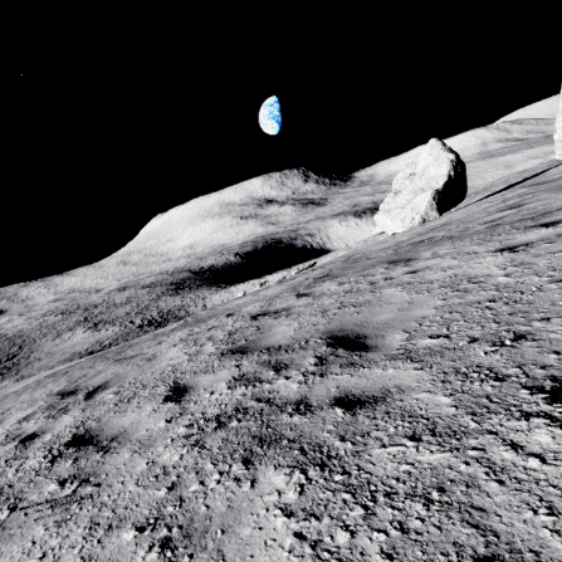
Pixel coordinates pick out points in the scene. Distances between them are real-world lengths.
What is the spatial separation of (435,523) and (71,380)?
889 cm

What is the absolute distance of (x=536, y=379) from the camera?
7.84 ft

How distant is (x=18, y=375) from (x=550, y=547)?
62066 mm

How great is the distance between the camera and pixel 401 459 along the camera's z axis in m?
2.05

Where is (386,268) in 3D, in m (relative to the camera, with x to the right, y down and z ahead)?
(1.92, -0.22, 7.61)

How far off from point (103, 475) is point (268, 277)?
70.5 meters

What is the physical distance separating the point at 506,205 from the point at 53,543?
12.3 m

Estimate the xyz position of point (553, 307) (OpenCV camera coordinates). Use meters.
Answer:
(2.13, 0.21, 3.33)

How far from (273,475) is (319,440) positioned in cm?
37

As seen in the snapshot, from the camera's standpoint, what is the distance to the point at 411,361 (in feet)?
10.5

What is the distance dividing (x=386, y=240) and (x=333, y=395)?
22.8 metres

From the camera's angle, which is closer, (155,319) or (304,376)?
(304,376)

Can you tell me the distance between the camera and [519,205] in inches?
396

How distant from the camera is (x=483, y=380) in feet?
8.40

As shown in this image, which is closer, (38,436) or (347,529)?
(347,529)

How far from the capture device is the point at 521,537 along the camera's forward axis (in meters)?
1.44

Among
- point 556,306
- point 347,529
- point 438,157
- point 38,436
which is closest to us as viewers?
point 347,529

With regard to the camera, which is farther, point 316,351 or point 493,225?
point 493,225

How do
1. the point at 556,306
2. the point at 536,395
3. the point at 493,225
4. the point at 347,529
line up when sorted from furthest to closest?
1. the point at 493,225
2. the point at 556,306
3. the point at 536,395
4. the point at 347,529

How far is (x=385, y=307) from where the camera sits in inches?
198

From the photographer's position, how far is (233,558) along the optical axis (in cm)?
174

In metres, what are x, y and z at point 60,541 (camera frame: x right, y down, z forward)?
(-1.29, 1.52, 2.25)

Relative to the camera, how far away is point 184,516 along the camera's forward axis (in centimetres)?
214
